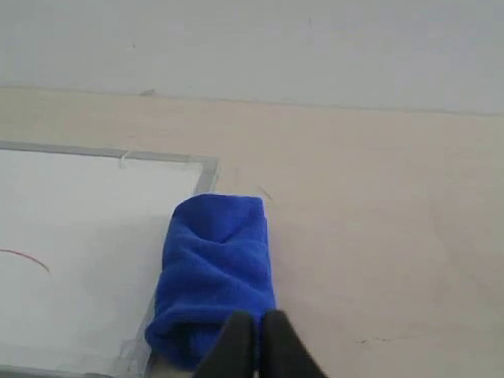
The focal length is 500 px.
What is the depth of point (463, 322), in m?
0.365
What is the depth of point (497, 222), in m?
0.464
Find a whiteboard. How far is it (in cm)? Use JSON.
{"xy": [51, 294], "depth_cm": 37.7}
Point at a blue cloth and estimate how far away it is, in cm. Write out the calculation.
Position in the image: (217, 263)
Edges: (162, 271), (273, 294)
Size in pixels = sqrt((273 - 162)^2 + (294 - 271)^2) = 113 px
Actual size: about 8.2 cm
Depth = focal length * actual size / size in pixels = 500 * 8.2 / 113 = 36.3 cm
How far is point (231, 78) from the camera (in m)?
0.661
